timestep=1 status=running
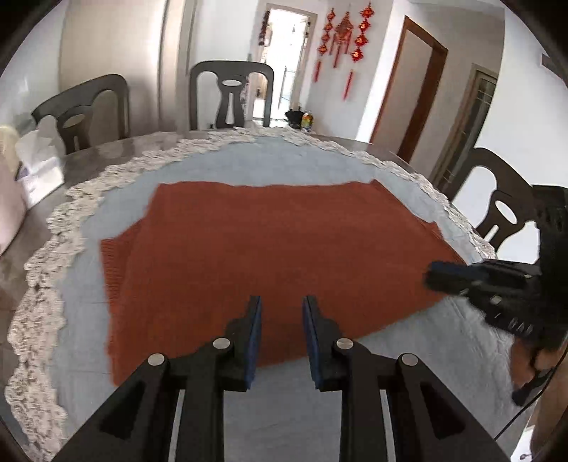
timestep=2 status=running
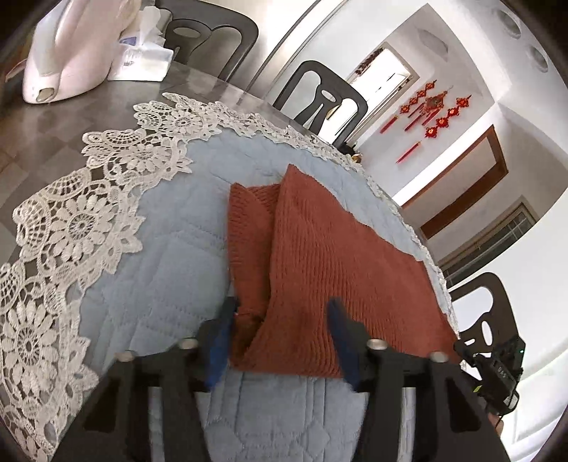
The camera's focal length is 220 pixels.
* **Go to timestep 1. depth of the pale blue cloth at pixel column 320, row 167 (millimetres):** 342
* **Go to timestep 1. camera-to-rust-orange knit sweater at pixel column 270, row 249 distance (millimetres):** 190
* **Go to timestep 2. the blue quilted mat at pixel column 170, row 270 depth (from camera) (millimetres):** 115
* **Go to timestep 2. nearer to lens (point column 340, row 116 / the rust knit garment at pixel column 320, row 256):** rust knit garment at pixel column 320, row 256
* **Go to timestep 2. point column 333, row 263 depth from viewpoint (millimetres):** 174
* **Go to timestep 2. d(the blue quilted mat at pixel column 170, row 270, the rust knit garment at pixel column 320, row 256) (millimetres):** 109
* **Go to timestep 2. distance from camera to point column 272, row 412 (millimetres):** 99
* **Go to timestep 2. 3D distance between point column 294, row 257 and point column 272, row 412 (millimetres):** 104
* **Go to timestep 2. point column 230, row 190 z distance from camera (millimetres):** 160
